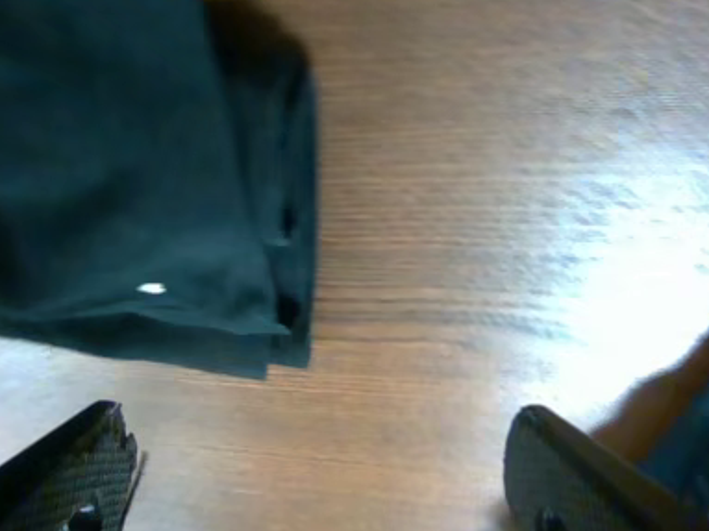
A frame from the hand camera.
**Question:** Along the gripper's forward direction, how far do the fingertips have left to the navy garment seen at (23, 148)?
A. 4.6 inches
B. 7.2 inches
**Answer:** A.

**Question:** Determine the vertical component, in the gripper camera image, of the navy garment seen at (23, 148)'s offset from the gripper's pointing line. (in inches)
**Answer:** 0.3 inches up

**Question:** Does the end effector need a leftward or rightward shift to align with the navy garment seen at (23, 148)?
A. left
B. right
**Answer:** A.

